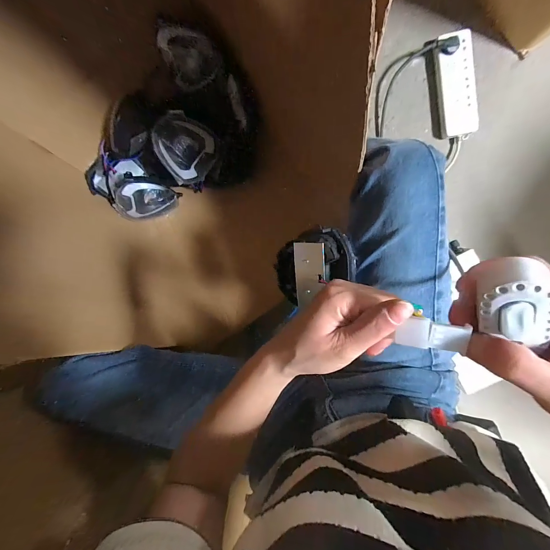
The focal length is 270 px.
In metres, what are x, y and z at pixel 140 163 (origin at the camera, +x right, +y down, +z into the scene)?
(-0.328, -0.271, 0.665)

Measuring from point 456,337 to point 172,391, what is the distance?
0.44m

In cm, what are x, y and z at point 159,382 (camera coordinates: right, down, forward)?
(-18.7, 17.4, 44.1)

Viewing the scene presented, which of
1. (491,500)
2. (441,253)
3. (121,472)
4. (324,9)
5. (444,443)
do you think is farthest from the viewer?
(324,9)

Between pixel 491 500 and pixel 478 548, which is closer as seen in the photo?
pixel 478 548

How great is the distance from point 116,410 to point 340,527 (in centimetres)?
35.0

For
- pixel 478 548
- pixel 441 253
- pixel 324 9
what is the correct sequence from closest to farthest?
pixel 478 548
pixel 441 253
pixel 324 9

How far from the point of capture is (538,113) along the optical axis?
71.3cm

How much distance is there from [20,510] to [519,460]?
1.698 ft

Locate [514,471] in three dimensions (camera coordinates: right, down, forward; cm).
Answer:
(25.4, 20.8, 28.8)

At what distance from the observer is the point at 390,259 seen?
1.104 ft

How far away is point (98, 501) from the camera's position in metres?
0.34

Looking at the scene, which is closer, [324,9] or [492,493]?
[492,493]

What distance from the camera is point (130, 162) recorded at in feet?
2.11

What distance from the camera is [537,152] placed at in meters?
0.76

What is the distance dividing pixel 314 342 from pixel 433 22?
2.876ft

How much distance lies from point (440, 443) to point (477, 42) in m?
0.88

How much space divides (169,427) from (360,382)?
0.31 m

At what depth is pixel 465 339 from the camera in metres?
0.15

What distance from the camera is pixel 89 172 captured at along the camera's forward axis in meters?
0.62

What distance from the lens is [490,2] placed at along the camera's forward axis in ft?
2.02

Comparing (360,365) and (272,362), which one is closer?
(272,362)

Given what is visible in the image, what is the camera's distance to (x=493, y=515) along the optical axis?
169mm
